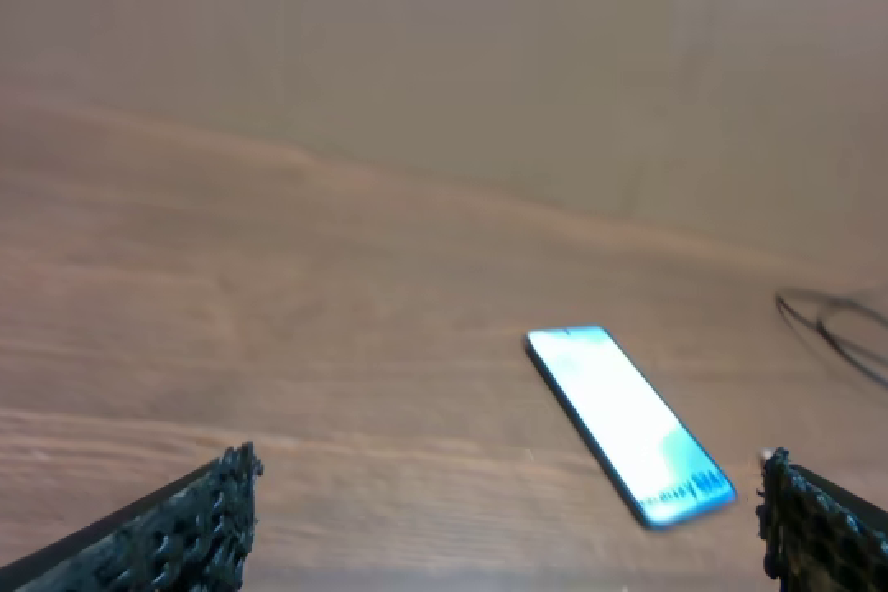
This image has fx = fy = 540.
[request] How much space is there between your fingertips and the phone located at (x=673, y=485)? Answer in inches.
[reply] 9.9 inches
